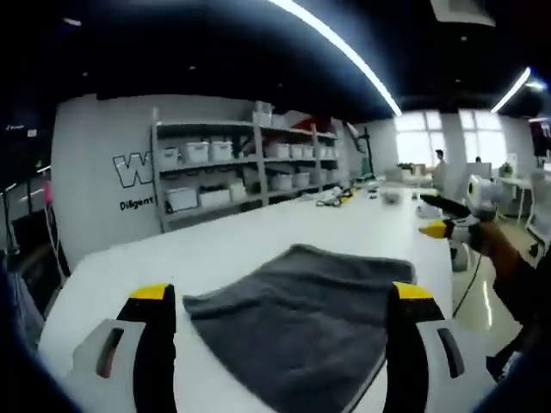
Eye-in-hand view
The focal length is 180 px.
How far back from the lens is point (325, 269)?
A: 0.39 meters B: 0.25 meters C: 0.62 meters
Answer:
A
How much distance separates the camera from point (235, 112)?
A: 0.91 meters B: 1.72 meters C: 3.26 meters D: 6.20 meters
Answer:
C
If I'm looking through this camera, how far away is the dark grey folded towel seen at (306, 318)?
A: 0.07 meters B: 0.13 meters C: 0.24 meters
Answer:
C
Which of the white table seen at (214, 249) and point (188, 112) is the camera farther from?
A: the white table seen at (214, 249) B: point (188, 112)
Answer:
B
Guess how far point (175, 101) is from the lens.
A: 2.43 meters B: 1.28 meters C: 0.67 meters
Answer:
A
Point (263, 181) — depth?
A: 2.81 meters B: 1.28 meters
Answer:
A
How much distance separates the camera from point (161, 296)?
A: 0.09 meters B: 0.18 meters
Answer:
A
